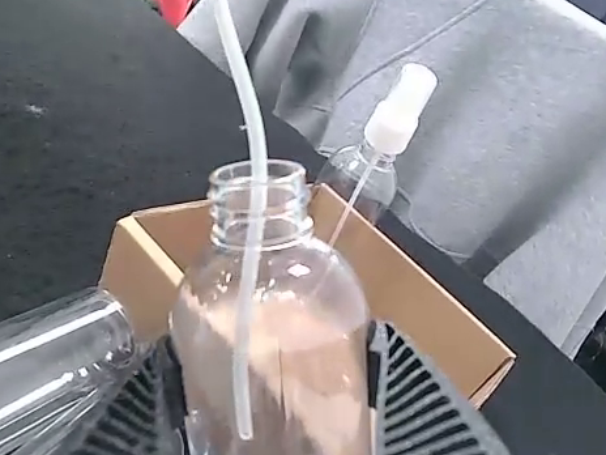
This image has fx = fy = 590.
**If you measured straight from the spot at x=51, y=175 to the spot at x=43, y=58 with a ruler, what would you get? Tell me briefly.**
Roughly 14.0 centimetres in a straight line.

**If you measured straight from the spot at x=5, y=371 to the spot at x=217, y=290 with a ruler, what would you get? Tell me briefly.**
Roughly 12.5 centimetres in a straight line.

**If you measured straight from the spot at x=157, y=233 to the spot at x=28, y=283 with a ruler, what would you get? Tell me briefly.**
Roughly 6.1 centimetres in a straight line.

**What's the camera depth reading for the spot at x=5, y=371? Tell me briefly.**
Depth: 19.9 centimetres.

**I'd like to know which is nearer the camera: the spot at x=157, y=233 or the spot at x=51, y=175. Tell me briefly.**
Looks like the spot at x=157, y=233.

**Which one is closer up, the spot at x=28, y=283 or the spot at x=43, y=58? Tell me briefly.**
The spot at x=28, y=283 is closest.

**Which is nearer in depth, the spot at x=103, y=246 or the spot at x=217, y=290? Tell me briefly.**
The spot at x=217, y=290.

